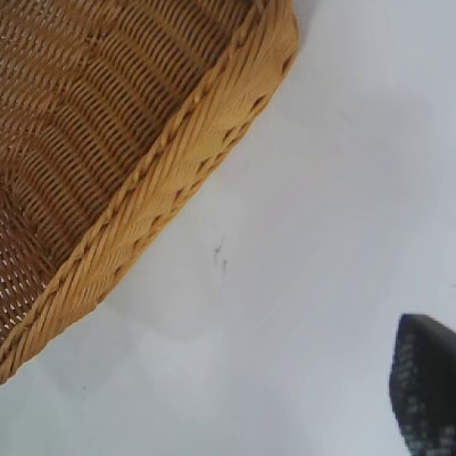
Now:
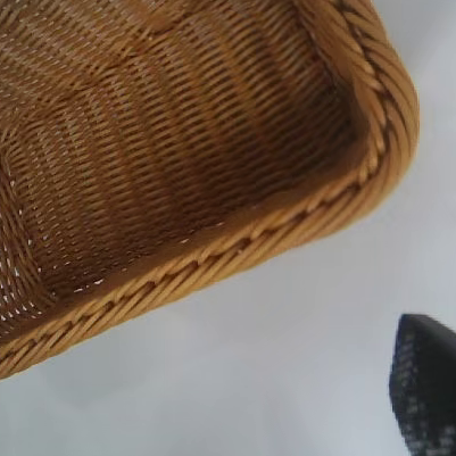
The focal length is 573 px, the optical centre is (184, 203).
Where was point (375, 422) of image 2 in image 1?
[372, 420]
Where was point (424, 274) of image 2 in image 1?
[421, 272]
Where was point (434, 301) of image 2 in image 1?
[431, 300]
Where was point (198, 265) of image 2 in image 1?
moved
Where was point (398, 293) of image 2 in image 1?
[395, 292]
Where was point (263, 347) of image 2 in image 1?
[260, 346]
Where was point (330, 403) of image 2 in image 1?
[327, 401]
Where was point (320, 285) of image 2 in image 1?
[317, 284]
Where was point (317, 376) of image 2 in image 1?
[314, 375]
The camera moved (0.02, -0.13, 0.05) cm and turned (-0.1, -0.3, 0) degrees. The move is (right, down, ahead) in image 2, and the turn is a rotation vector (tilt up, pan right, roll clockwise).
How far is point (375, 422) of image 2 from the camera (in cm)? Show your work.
Match in image 1: (372, 420)
Lens distortion: small
With the camera's turn undone = (372, 420) rotated by (0.1, 0.3, 0) degrees = (375, 419)
Shift in y = 419 - 422 = -3 px, too small to triangulate
Depth ≈ 26.8 cm
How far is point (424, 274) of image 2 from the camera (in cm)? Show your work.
Match in image 1: (421, 272)
Lens distortion: small
With the camera's turn undone = (421, 272) rotated by (0.1, 0.3, 0) degrees = (424, 271)
Shift in y = 271 - 274 = -3 px, too small to triangulate
Depth ≈ 25.7 cm
